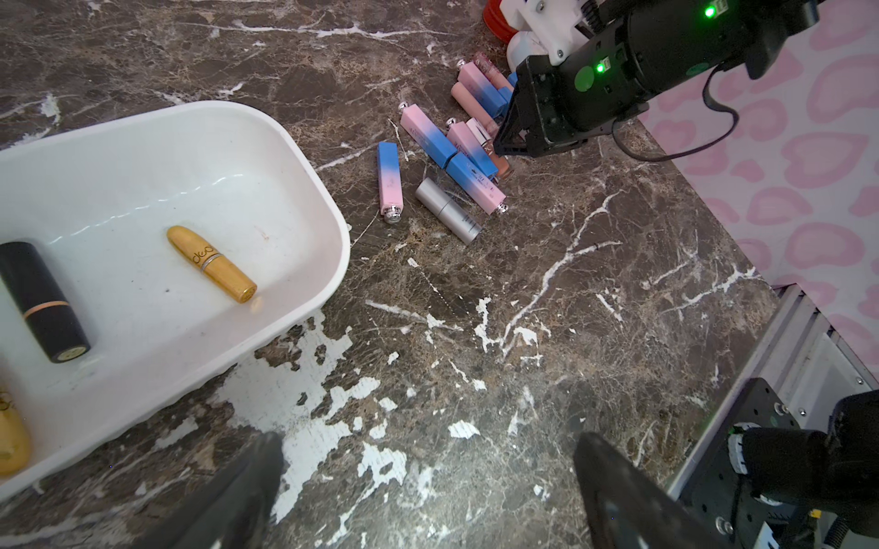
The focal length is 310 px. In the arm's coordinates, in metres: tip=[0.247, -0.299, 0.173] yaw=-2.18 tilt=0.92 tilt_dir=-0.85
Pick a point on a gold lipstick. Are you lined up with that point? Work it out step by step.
Gold lipstick: at (203, 256)
Where the gripper would land if lowered straight down: (367, 427)
Error right in the picture ~ -0.133 m
Error up in the picture ~ 0.111 m
Picture right, in the arm's axes = (cos(yaw), sin(yaw)) = (cos(-2.18), sin(-2.18)) = (-0.572, -0.820)
Picture up, in the arm's axes = (-sin(yaw), cos(yaw)) = (0.820, -0.572)
Move = error right * picture right + error up * picture up = -0.133 * (-0.572, -0.820) + 0.111 * (0.820, -0.572) = (0.167, 0.046) m
Goal = tip + move = (0.247, -0.299) + (0.167, 0.046) = (0.414, -0.253) m
Length of the move = sqrt(0.167**2 + 0.046**2) = 0.173 m
Lined up (within 0.02 m)? 0.173 >= 0.02, so no
